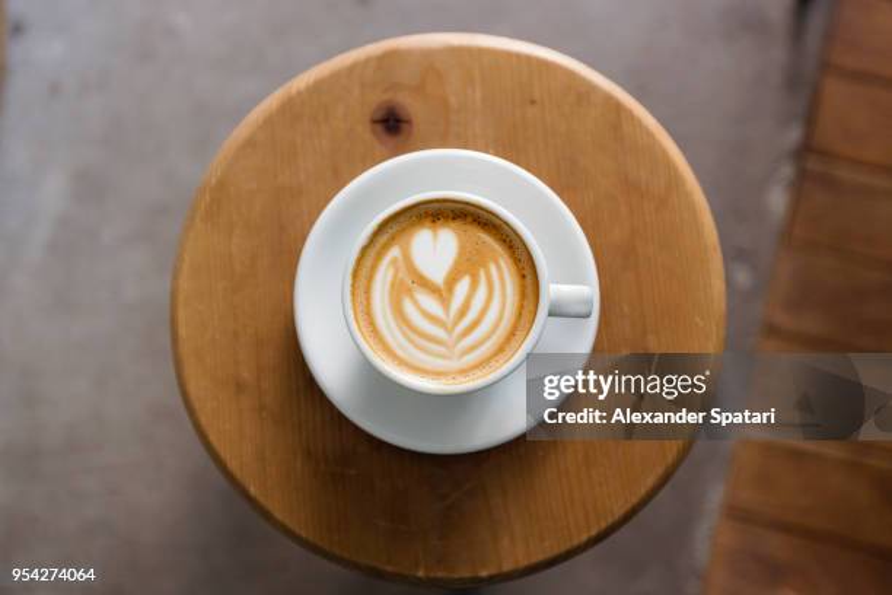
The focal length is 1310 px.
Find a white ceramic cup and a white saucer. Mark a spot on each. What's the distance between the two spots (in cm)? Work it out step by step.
White ceramic cup: at (545, 308), depth ≈ 61.0 cm
White saucer: at (347, 359), depth ≈ 64.2 cm
Difference across the image ≈ 9.8 cm
Depth difference = 64.2 − 61.0 = 3.2 cm
Distance = √(difference across the image² + depth difference²) = √(9.8² + 3.2²) = 10.3 cm
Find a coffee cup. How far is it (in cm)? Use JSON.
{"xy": [452, 293], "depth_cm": 62.4}
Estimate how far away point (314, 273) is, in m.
0.640
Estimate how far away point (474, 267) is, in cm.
63.0
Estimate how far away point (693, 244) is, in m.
0.676
